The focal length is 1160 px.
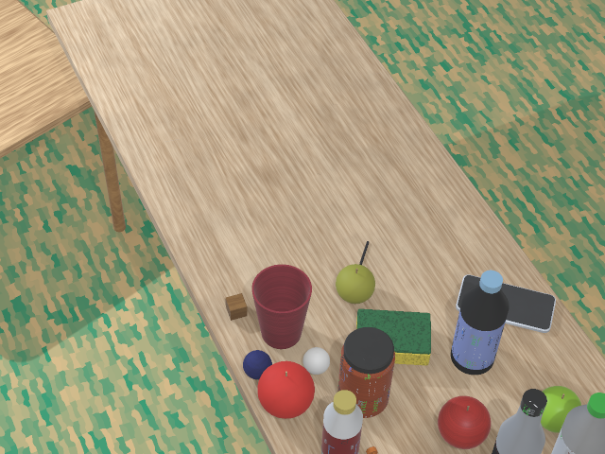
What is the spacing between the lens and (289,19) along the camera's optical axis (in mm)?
2192

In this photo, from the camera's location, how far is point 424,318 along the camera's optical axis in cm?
172.3

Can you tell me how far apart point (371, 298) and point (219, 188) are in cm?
32.8

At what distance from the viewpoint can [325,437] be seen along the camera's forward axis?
1.563 metres

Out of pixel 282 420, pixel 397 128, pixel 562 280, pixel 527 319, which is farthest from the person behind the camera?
pixel 562 280

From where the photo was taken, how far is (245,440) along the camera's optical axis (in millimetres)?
2371

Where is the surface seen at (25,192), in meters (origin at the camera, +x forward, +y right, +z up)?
(2.775, -0.666, 0.083)

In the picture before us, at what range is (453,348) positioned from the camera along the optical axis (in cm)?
170.2

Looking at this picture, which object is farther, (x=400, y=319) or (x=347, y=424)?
(x=400, y=319)

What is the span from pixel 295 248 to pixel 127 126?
0.394 m

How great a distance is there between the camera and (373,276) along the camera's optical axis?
1.767 m

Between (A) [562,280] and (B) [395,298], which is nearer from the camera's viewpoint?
(B) [395,298]

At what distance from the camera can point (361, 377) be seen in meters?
1.568

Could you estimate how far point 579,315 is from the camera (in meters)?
2.585

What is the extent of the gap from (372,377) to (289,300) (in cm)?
22.2

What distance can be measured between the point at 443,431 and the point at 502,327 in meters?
0.169

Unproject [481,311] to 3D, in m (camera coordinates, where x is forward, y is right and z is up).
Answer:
(1.596, 0.247, -0.117)
